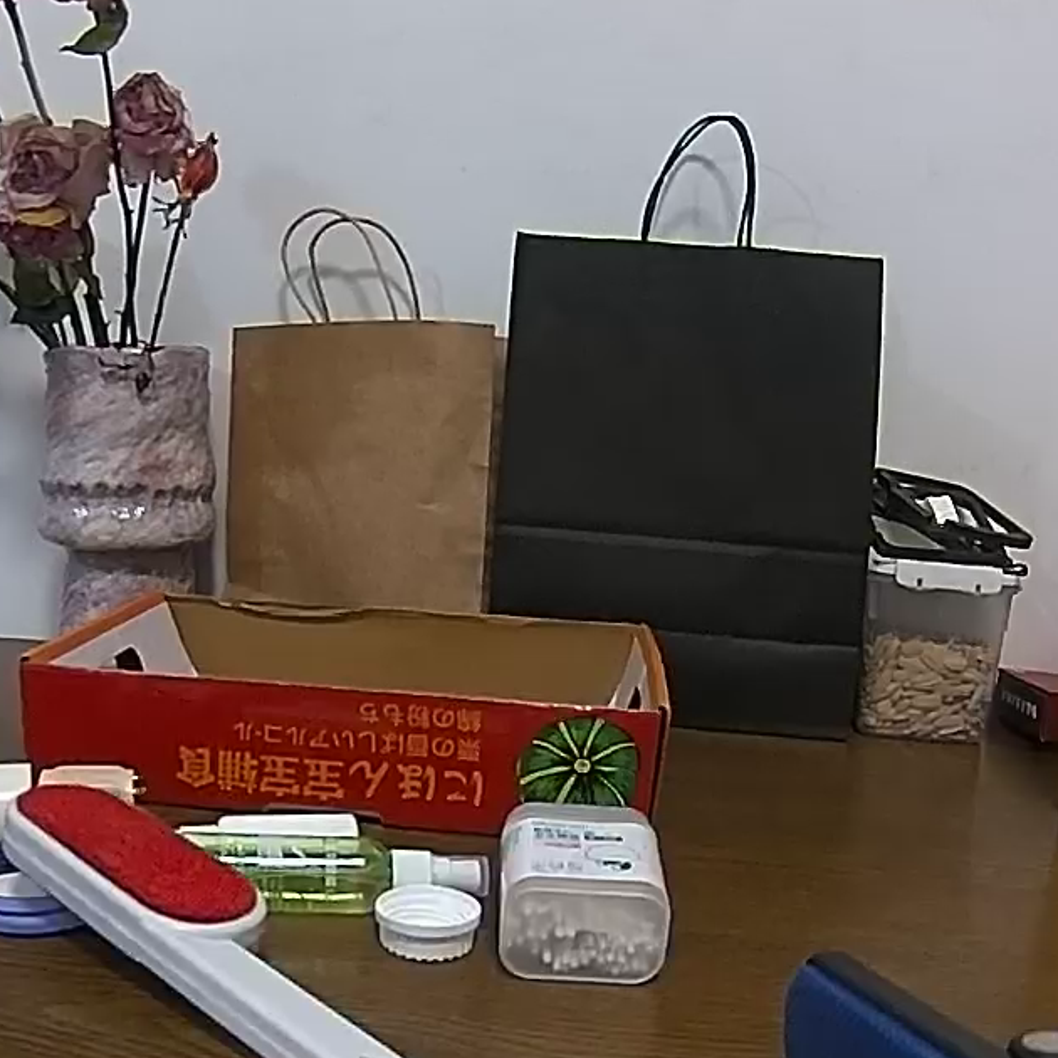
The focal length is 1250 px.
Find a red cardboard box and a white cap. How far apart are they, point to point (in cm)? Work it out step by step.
Red cardboard box: at (393, 716), depth ~ 60.7 cm
White cap: at (422, 921), depth ~ 47.9 cm
Offset in the image plane ~ 7.5 cm
Depth offset = 60.7 - 47.9 = 12.8 cm
Straight-line distance = sqrt(offset in the image plane**2 + depth offset**2) = sqrt(7.5**2 + 12.8**2) = 14.8 cm
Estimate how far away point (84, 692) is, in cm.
62.9
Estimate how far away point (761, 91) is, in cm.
84.8
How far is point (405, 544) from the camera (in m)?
0.895
